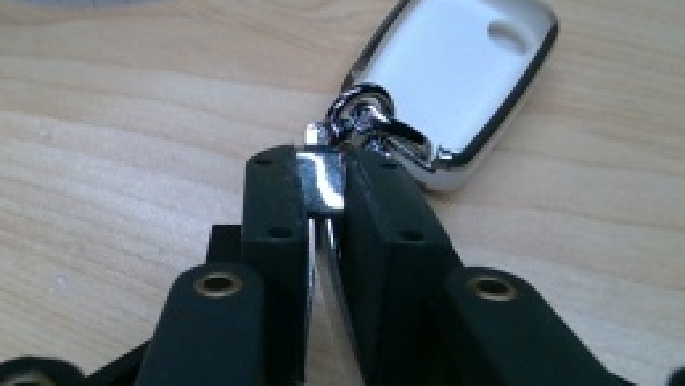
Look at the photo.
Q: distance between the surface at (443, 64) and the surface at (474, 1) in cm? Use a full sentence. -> The distance from the surface at (443, 64) to the surface at (474, 1) is 2.7 centimeters.
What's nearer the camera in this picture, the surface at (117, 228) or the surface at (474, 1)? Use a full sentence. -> Measured from the camera, the closer of the surface at (117, 228) and the surface at (474, 1) is the surface at (117, 228).
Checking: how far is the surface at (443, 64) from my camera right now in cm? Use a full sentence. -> Measured from the camera, the surface at (443, 64) is 14.7 centimeters away.
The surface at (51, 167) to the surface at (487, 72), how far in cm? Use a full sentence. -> A string stretched from the surface at (51, 167) to the surface at (487, 72) would measure 11.1 centimeters.
